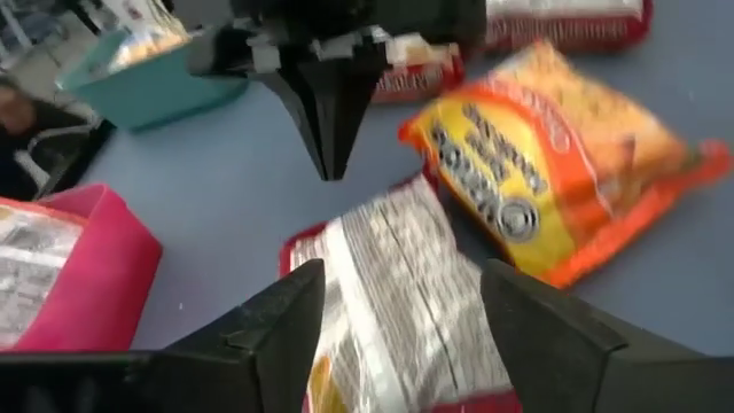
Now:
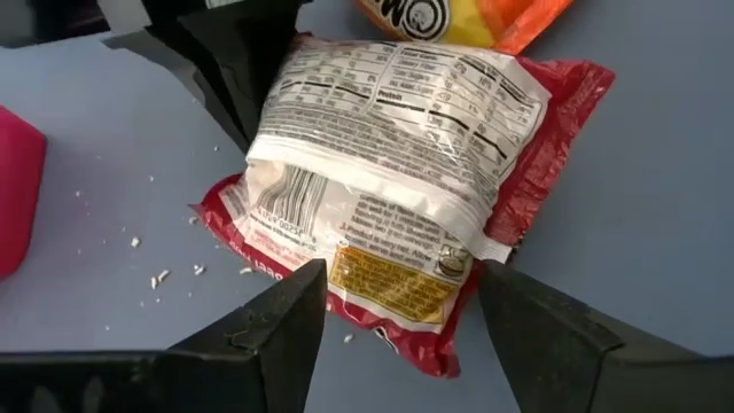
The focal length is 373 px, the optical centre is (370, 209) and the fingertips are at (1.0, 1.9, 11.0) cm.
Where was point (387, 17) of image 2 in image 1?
[482, 213]
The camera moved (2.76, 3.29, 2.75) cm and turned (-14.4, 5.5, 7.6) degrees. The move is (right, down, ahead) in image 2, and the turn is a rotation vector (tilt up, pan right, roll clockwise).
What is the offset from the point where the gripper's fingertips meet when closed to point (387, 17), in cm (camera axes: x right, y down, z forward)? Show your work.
Match in image 1: (482, 213)
Lens distortion: small
With the camera's turn undone = (482, 213) rotated by (14.4, -5.5, -7.6) degrees = (440, 106)
Shift in y = 106 − 17 = 89 px
Pixels from centre = 106 − 209 = -103 px
Depth = (focal length × move down − pixels from centre × move ahead) / shift = (373 × 3.29 − (-103) × 2.75) / 89 = (1227.17 − (-283.25)) / 89 = 1510.42 / 89 = 17.0 cm
Right of the camera = (x − centre x) × depth / focal length = (387 − 370) × 17.0 / 373 = 0.8 cm
Down from the camera = (y − centre y) × depth / focal length = (17 − 209) × 17.0 / 373 = -8.8 cm
From the fingertips = (right, down, depth) − fingertips = (0.8, -8.8, 17.0) − (1.0, 1.9, 11.0) = (-0.2, -10.7, 6.0) cm
Between the fingers? no
